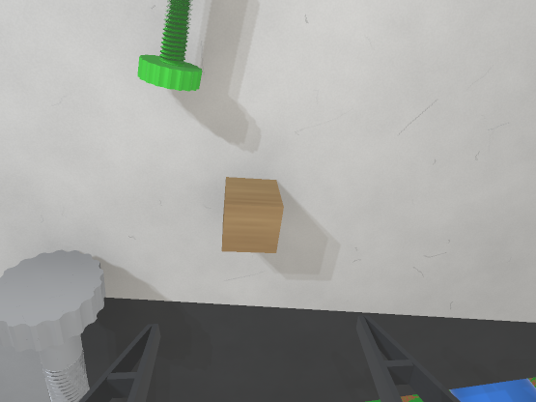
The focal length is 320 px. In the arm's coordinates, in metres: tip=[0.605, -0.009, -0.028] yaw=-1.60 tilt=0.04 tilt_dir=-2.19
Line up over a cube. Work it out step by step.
Cube: at (251, 215)
Going straight down, the gripper lands at: (250, 230)
Offset right in the picture ≈ 0.001 m
Offset up in the picture ≈ 0.008 m
Picture right, in the arm's axes = (cos(yaw), sin(yaw)) = (cos(-1.60), sin(-1.60)) = (-0.029, -1.000)
Picture up, in the arm's axes = (-sin(yaw), cos(yaw)) = (1.000, -0.029)
Move = offset right × picture right + offset up × picture up = 0.001 × (-0.029, -1.000) + 0.008 × (1.000, -0.029) = (0.008, -0.001) m
New position = tip + move = (0.605, -0.009) + (0.008, -0.001) = (0.613, -0.010) m
Distance to move = √(0.008² + (-0.001)²) = 0.008 m
Lined up before the move (within 0.02 m)? 0.008 < 0.02, so yes
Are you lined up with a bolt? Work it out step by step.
Bolt: at (177, 28)
Going straight down, the gripper lands at: (250, 230)
Offset right in the picture ≈ -0.024 m
Offset up in the picture ≈ 0.084 m
Picture right, in the arm's axes = (cos(yaw), sin(yaw)) = (cos(-1.60), sin(-1.60)) = (-0.029, -1.000)
Picture up, in the arm's axes = (-sin(yaw), cos(yaw)) = (1.000, -0.029)
Move = offset right × picture right + offset up × picture up = -0.024 × (-0.029, -1.000) + 0.084 × (1.000, -0.029) = (0.085, 0.022) m
New position = tip + move = (0.605, -0.009) + (0.085, 0.022) = (0.690, 0.013) m
Distance to move = √(0.085² + 0.022²) = 0.088 m
Lined up (within 0.02 m)? 0.088 ≥ 0.02, so no
